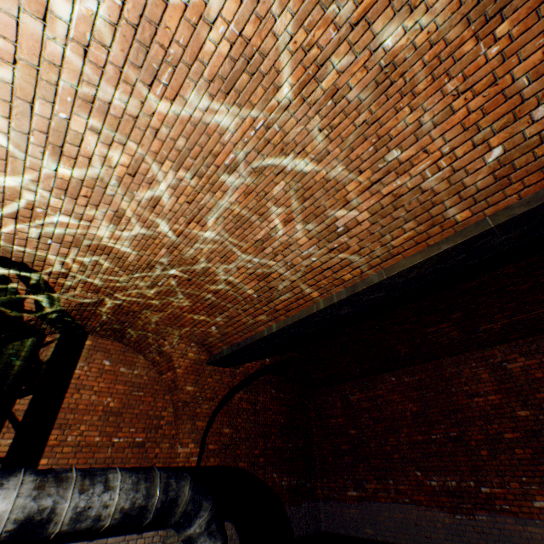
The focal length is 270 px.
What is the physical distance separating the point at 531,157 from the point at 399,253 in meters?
1.49

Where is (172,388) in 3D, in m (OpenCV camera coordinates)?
(-2.39, 2.81, 6.58)

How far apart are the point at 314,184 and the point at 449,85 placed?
136cm

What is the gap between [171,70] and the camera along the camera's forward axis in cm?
205

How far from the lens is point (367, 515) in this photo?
7.12 m

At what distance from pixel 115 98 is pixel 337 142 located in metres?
1.91

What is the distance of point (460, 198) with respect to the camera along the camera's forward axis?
2.87 meters

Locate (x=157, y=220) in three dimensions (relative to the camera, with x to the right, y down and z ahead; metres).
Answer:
(-1.41, -0.64, 3.37)

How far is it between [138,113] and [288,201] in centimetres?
165

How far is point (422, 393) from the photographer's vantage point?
7172 millimetres

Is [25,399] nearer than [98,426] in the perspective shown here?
Yes

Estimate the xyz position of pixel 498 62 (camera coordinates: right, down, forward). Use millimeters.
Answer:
(1711, -1583, 2055)

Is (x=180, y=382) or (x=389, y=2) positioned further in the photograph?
(x=180, y=382)

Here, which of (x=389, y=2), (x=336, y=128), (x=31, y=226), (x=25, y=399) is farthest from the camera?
(x=25, y=399)

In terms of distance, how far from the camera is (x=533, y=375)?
573cm

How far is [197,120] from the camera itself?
7.83 feet

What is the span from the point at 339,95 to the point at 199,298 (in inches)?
147

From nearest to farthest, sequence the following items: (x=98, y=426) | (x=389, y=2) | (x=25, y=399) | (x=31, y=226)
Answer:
(x=389, y=2) → (x=31, y=226) → (x=25, y=399) → (x=98, y=426)

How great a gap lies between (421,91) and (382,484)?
28.7 feet

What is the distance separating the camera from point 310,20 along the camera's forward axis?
188cm

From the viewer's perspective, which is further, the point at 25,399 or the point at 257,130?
the point at 25,399

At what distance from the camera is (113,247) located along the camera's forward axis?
12.3ft

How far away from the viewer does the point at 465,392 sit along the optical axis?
650 centimetres
